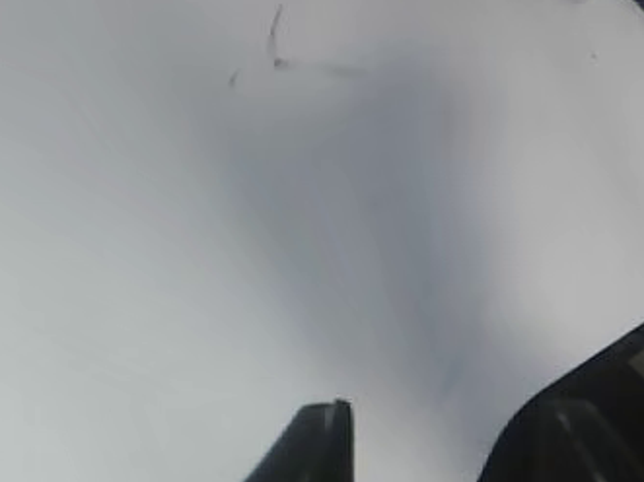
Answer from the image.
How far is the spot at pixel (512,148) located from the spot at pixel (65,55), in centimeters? ~14.9 centimetres.
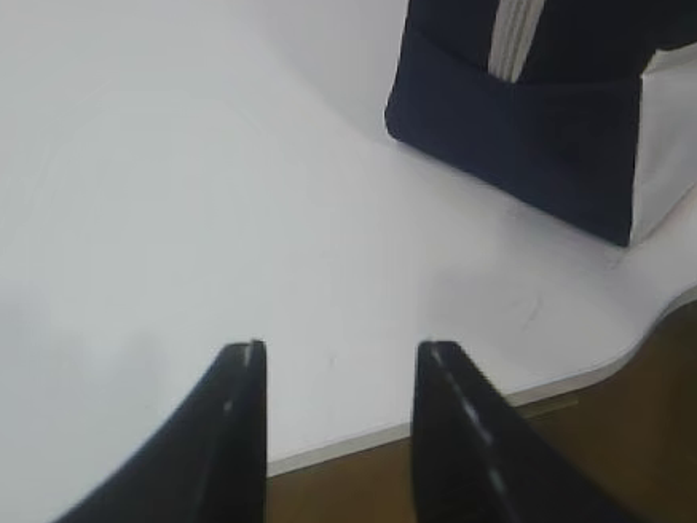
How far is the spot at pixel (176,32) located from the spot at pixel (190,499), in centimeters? ~45.7 centimetres.
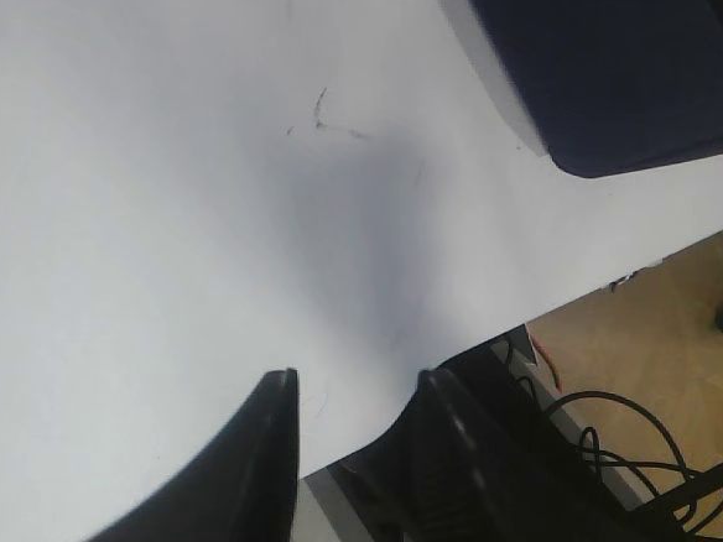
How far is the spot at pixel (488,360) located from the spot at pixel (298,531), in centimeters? ~35.7 centimetres.
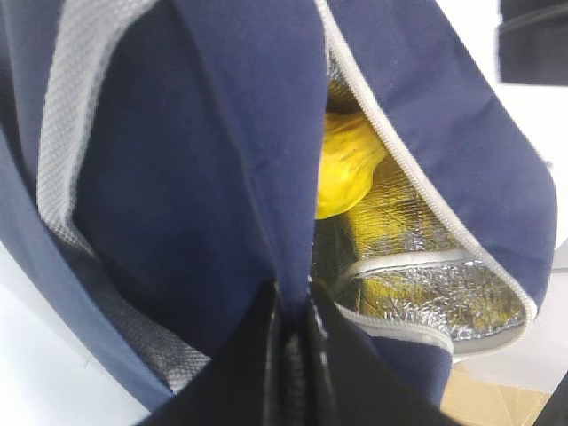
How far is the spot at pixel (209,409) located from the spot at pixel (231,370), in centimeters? ~1.2 centimetres.
